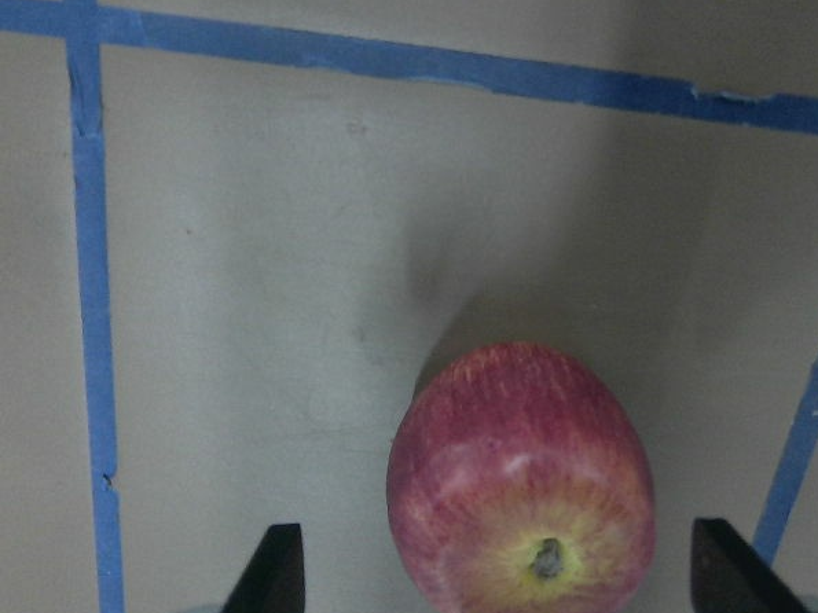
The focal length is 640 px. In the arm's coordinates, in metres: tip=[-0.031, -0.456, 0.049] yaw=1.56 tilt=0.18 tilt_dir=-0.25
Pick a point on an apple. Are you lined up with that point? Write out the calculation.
Apple: at (521, 485)
Spot straight below the gripper: (493, 534)
Gap right in the image: about 0.007 m
Gap up in the image: about 0.016 m
Image right, in the arm's axes = (cos(yaw), sin(yaw)) = (cos(1.56), sin(1.56)) = (0.011, 1.000)
Image up, in the arm's axes = (-sin(yaw), cos(yaw)) = (-1.000, 0.011)
Move = gap right * image right + gap up * image up = 0.007 * (0.011, 1.000) + 0.016 * (-1.000, 0.011) = (-0.016, 0.007) m
New position = tip + move = (-0.031, -0.456) + (-0.016, 0.007) = (-0.047, -0.449) m
Distance to move = sqrt((-0.016)^2 + 0.007^2) = 0.017 m
Lined up (within 0.02 m)? 0.017 < 0.02, so yes
